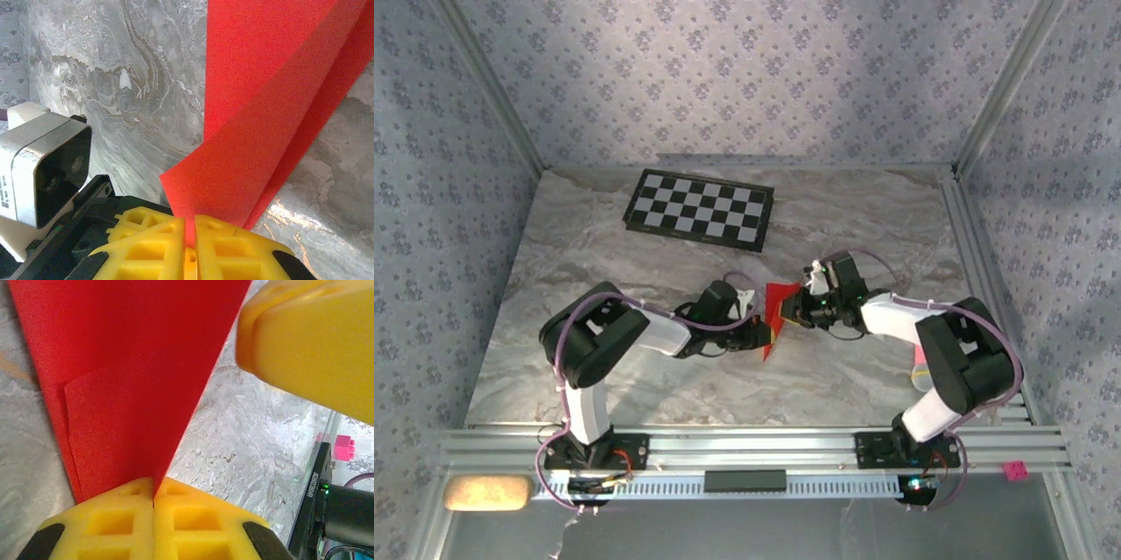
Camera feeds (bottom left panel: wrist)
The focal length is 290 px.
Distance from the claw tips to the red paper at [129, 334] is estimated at 2 inches.
